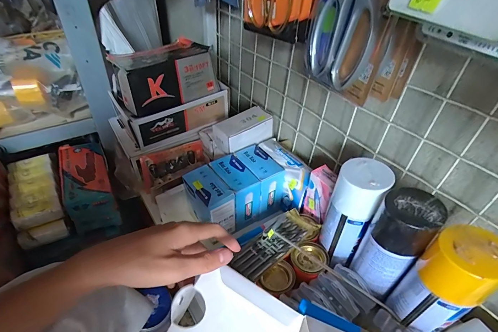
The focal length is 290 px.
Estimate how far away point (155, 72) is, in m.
0.570
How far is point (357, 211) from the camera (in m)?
0.381
